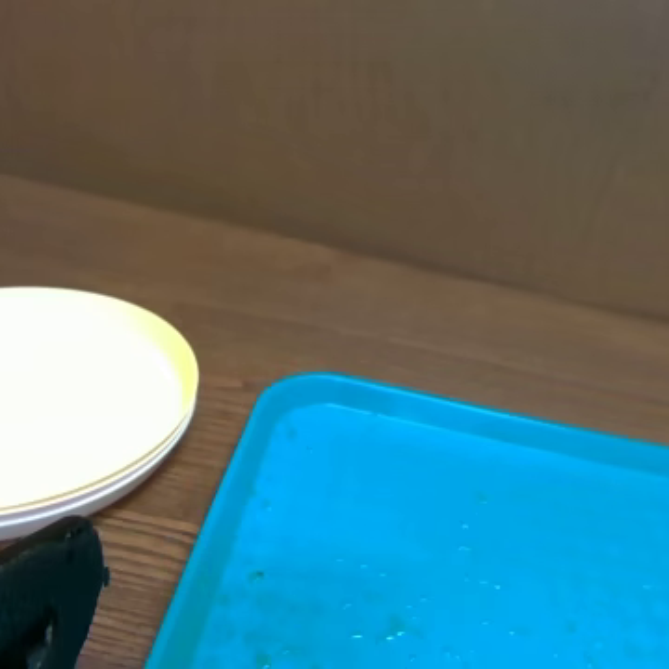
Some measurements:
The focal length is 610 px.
- Project the fingertip-to-large turquoise-blue rectangular plastic tray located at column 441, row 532 vector onto the approach axis: how long is it?
(1) 1.0 in
(2) 3.5 in
(3) 6.7 in
(4) 1.9 in
- 3
- Left or right of the claw is the large turquoise-blue rectangular plastic tray?
(1) right
(2) left
- 1
